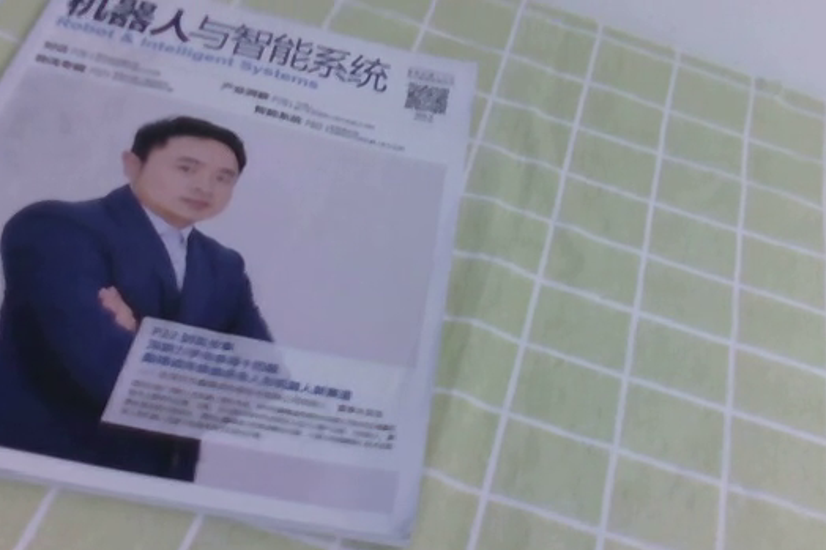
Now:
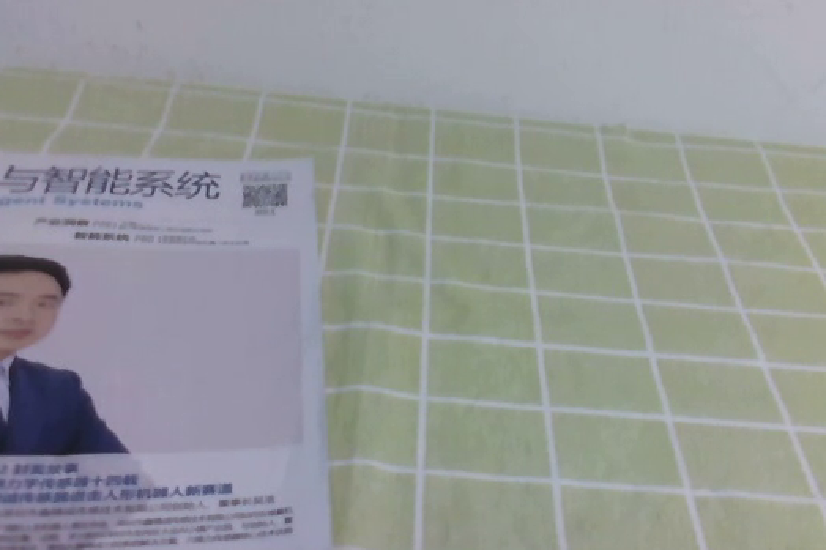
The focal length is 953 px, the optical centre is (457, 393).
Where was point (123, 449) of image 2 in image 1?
[270, 339]
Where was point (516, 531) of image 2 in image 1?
[570, 488]
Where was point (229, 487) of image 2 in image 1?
[348, 395]
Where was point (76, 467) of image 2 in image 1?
[231, 346]
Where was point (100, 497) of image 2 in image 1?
[246, 379]
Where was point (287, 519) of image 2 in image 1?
[390, 436]
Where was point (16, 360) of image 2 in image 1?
[194, 231]
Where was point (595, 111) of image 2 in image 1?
[757, 61]
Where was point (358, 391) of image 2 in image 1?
[470, 324]
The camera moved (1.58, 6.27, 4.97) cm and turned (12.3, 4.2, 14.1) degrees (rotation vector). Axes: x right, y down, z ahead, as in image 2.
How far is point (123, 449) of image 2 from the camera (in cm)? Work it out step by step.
In image 1: (270, 339)
Lens distortion: small
With the camera's turn undone = (270, 339) rotated by (-12.3, -4.2, -14.1) degrees = (211, 602)
Shift in y = 602 - 449 = 153 px
Pixels from centre = 602 - 393 = 209 px
Depth = (focal length × move down - pixels from centre × move ahead) / shift = (953 × 6.27 - 209 × 4.97) / 153 = (5975.31 - 1038.73) / 153 = 4936.58 / 153 = 32.3 cm
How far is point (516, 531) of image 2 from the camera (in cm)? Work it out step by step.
In image 1: (570, 488)
Lens distortion: small
With the camera's turn undone = (570, 488) rotated by (-12.3, -4.2, -14.1) degrees = (550, 675)
Shift in y = 675 - 531 = 144 px
Pixels from centre = 675 - 393 = 282 px
Depth = (focal length × move down - pixels from centre × move ahead) / shift = (953 × 6.27 - 282 × 4.97) / 144 = (5975.31 - 1401.54) / 144 = 4573.77 / 144 = 31.8 cm
